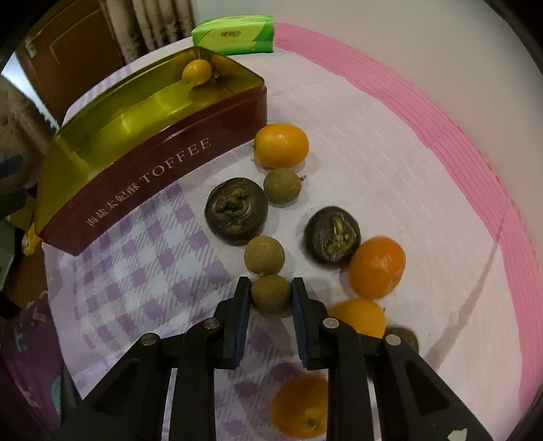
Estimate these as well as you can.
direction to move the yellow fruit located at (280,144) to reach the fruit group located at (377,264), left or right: right
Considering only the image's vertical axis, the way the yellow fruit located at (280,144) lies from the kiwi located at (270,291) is up.
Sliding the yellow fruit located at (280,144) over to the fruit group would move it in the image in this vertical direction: down.
